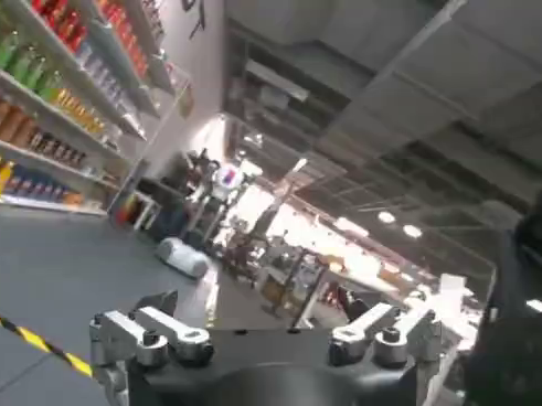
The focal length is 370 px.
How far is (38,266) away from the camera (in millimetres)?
1837

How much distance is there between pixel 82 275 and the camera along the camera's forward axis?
2117 mm

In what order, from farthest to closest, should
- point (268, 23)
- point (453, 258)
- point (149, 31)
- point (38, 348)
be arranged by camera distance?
point (453, 258) → point (268, 23) → point (149, 31) → point (38, 348)

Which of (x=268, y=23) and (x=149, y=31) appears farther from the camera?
(x=268, y=23)

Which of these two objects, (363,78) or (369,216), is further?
(369,216)

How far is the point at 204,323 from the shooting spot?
8.591 feet

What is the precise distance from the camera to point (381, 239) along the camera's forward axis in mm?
7810

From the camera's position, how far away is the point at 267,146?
8.13 m

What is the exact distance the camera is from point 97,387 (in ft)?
3.66

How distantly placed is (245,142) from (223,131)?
22.51 inches

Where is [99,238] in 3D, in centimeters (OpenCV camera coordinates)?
(-167.1, 34.9, 343.7)

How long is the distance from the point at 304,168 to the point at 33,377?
289.36 inches

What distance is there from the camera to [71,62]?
201.1 centimetres

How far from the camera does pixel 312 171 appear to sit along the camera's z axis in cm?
807.0

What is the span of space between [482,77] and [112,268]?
3.56 m

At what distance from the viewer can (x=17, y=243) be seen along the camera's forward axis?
1992 millimetres

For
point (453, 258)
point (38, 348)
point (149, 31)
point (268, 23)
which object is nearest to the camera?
point (38, 348)

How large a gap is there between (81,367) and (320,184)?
23.520 feet

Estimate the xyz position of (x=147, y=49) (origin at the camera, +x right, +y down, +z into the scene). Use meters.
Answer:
(-1.053, -1.307, 3.047)

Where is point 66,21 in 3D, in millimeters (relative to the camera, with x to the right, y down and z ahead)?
(-1055, -938, 1816)

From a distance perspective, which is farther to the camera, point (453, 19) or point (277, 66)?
point (277, 66)

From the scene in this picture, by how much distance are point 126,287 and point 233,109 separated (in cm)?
648.6

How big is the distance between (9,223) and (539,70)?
404.1 cm
